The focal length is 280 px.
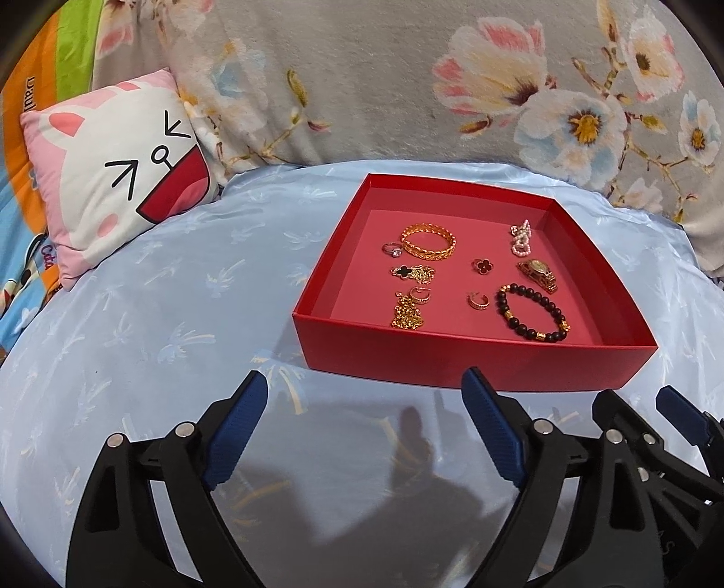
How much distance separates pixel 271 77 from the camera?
0.34m

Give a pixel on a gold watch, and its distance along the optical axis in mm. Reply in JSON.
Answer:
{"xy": [537, 273], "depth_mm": 221}

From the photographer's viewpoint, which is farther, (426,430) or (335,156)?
(335,156)

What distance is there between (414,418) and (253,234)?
26.5cm

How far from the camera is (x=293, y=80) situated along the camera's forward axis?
0.34 m

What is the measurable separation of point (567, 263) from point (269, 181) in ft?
1.39

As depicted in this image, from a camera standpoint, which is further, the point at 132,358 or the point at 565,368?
the point at 132,358

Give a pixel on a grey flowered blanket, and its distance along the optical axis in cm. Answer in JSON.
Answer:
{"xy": [407, 81], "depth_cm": 32.3}

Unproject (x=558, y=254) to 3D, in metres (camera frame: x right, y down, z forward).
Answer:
(0.227, -0.046, 0.263)

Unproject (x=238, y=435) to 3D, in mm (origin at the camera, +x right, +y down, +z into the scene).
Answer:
(-41, 47, 77)

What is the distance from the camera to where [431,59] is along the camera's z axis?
0.28 meters

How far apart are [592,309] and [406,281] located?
181 mm

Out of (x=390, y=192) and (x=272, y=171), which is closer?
(x=390, y=192)

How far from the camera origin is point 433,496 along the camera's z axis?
10.6 cm

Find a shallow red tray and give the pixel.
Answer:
(470,362)

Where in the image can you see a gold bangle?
(428, 240)

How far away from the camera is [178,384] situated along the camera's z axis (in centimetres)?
15.2

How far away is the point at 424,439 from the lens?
0.430ft

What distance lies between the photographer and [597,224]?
28.2cm

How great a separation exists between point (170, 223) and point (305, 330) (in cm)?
36.2

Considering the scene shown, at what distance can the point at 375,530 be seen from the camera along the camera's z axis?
0.308 feet

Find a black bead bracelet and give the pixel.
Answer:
(533, 311)
